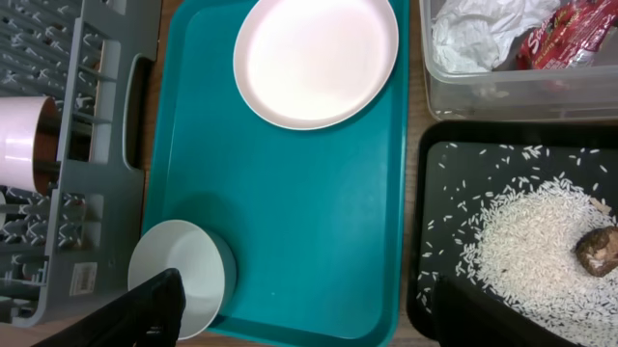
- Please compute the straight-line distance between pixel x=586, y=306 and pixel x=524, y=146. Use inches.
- 5.6 inches
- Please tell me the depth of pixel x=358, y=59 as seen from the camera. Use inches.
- 13.4 inches
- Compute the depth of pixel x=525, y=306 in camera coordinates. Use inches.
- 10.7 inches
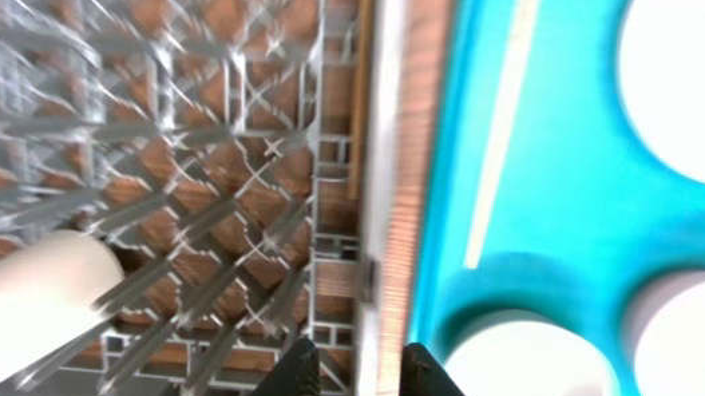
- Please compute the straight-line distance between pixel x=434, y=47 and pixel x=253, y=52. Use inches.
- 4.9 inches
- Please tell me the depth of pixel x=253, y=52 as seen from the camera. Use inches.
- 11.9 inches
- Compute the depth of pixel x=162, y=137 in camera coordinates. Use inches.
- 12.5 inches
